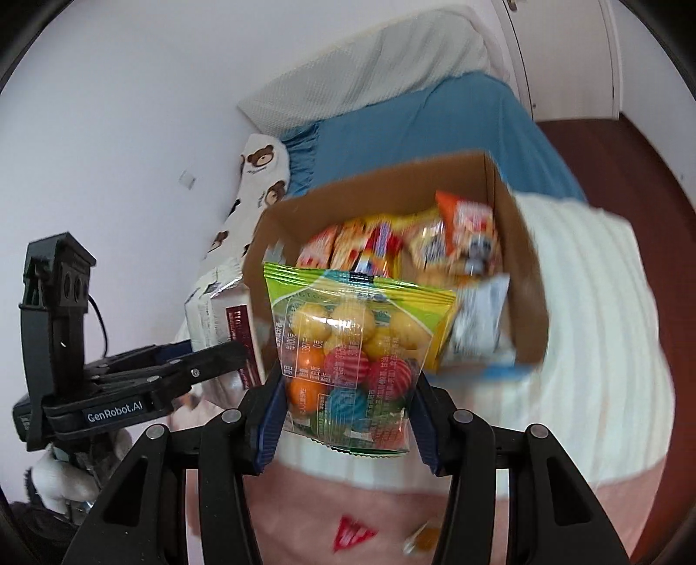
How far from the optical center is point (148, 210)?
2.995 feet

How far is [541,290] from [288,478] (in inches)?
16.12

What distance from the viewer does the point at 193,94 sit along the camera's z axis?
105.0 centimetres

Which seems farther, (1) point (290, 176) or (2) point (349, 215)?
(1) point (290, 176)

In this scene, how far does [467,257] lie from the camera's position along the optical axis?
0.935ft

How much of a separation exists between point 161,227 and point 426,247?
1174mm

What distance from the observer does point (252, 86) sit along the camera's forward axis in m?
1.245

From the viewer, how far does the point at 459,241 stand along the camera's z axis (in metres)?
0.285

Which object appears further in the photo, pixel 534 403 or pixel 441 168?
pixel 441 168

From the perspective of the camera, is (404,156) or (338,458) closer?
(338,458)

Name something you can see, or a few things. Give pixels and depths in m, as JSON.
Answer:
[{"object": "box", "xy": [527, 278], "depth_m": 0.215}]

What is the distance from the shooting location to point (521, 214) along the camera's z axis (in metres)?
0.211

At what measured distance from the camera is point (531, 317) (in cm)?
20.0

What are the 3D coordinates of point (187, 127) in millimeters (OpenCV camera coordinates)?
(-875, -902, 1058)

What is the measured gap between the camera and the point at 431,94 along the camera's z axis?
105.6 centimetres

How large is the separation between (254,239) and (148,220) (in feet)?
3.109

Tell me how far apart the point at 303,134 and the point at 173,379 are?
1.707m

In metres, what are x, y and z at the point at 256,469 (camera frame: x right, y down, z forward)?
(-0.028, 0.054, 0.066)
